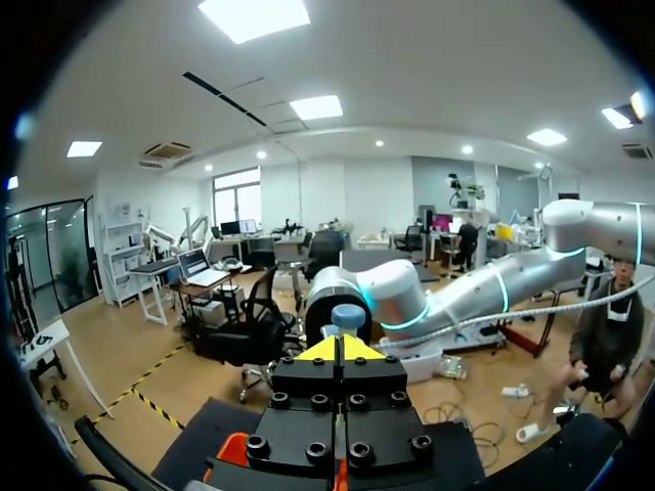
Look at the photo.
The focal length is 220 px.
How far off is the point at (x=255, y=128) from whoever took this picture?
about 108.4 inches

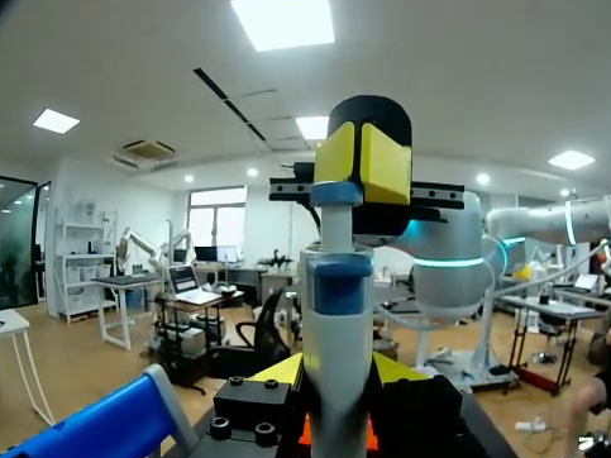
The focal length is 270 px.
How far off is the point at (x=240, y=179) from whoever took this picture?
about 209.4 inches

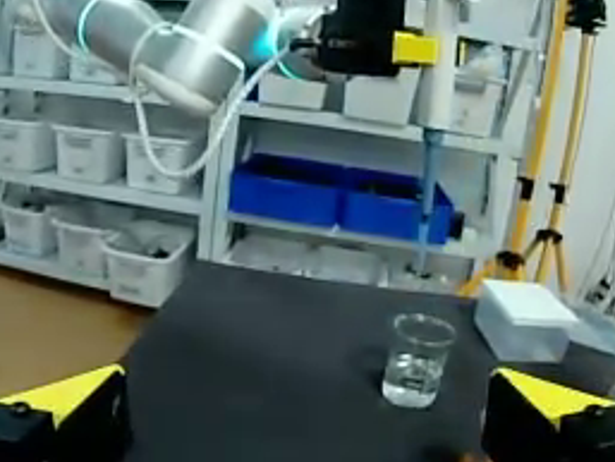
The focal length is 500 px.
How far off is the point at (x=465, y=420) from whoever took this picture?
about 18.8 inches

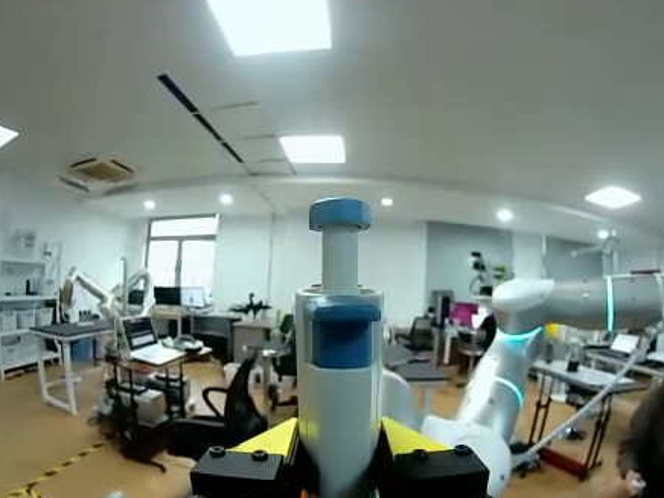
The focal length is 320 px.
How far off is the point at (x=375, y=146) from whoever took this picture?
about 122.7 inches

